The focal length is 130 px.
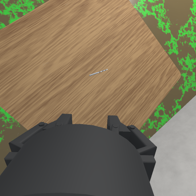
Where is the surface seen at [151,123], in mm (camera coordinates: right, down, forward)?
(183, 85, 416)

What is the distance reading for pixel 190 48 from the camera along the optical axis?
0.485 meters

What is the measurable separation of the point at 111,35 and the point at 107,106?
0.220 metres

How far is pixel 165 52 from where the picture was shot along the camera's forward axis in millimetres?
447

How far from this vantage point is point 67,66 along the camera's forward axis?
0.346m

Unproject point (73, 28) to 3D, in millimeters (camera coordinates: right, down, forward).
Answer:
(-67, -194, 356)

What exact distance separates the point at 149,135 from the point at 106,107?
0.179 m

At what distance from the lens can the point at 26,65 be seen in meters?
0.319

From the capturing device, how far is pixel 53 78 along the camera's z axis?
1.098 feet

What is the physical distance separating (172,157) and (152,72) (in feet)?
1.424

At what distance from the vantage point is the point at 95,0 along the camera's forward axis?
1.242 ft

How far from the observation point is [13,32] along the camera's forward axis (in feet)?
1.030

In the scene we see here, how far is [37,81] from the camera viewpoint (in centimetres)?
32.4

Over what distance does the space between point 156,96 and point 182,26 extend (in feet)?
1.019

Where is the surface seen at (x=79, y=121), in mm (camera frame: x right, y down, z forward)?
(-50, 66, 348)

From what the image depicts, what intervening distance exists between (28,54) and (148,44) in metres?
0.372

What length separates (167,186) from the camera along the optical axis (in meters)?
0.476
